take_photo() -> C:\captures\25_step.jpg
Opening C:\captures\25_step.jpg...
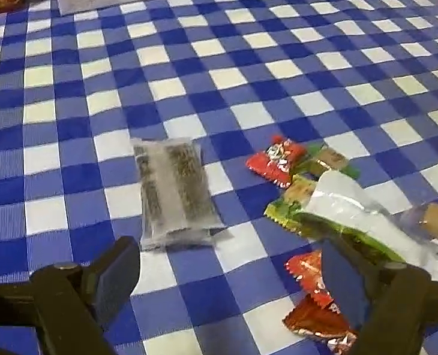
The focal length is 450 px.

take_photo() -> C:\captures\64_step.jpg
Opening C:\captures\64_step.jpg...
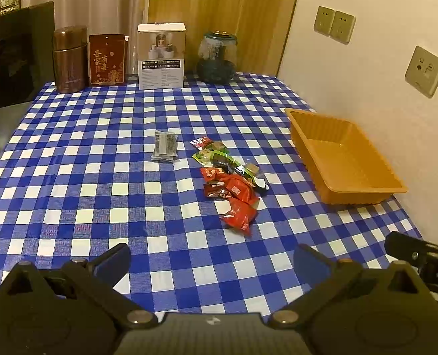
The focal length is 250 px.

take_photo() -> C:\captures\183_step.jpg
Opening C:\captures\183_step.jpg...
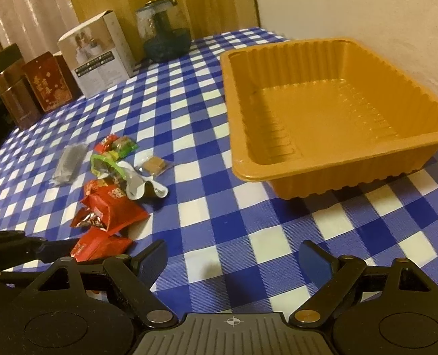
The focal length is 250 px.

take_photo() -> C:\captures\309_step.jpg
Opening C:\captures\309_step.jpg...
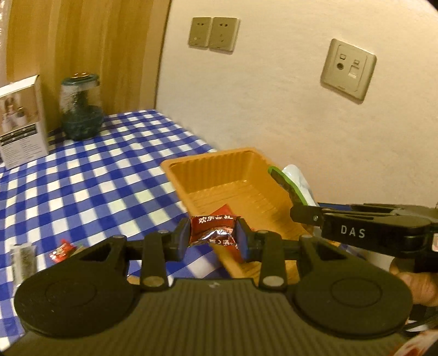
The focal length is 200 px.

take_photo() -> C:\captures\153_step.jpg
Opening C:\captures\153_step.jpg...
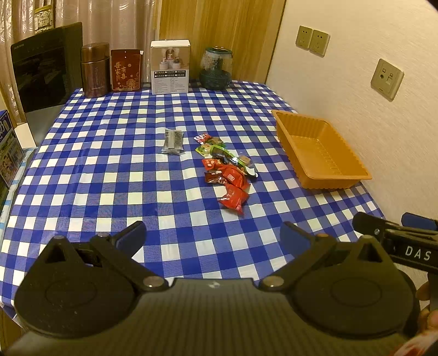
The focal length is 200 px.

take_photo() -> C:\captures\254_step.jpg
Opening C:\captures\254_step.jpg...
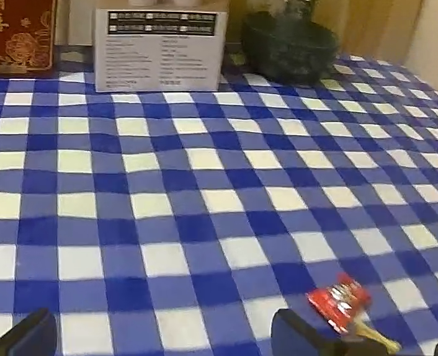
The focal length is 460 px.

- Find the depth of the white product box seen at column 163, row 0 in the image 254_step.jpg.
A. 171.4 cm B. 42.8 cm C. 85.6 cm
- B
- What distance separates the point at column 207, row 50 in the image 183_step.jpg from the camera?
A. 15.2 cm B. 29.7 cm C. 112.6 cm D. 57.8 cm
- D
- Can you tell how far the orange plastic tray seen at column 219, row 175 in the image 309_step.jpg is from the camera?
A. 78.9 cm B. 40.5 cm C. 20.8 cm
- B
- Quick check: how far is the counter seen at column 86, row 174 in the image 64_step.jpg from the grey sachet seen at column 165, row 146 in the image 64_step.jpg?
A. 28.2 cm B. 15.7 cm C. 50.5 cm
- B
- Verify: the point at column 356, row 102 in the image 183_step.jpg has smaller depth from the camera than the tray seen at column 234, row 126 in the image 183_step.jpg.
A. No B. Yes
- A
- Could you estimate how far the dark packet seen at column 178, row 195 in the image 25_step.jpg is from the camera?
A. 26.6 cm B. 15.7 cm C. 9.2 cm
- A
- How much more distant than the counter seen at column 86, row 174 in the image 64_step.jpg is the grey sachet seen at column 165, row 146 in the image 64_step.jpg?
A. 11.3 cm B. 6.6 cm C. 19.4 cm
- B
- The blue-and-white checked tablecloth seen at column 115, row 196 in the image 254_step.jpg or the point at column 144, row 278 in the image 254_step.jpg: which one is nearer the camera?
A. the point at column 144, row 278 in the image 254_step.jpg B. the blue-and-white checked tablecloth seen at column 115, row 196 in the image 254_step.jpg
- A
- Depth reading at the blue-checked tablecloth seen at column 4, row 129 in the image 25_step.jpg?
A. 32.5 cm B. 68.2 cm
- A
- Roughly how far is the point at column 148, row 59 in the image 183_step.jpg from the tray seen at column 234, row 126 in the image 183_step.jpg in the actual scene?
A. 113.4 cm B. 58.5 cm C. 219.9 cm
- B
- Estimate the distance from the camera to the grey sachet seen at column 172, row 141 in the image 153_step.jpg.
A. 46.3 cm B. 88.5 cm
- A
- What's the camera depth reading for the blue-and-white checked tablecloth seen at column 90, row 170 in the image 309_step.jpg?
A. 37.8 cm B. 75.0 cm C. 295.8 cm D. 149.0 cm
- A
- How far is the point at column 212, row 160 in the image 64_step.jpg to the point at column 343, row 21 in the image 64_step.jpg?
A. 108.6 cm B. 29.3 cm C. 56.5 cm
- C
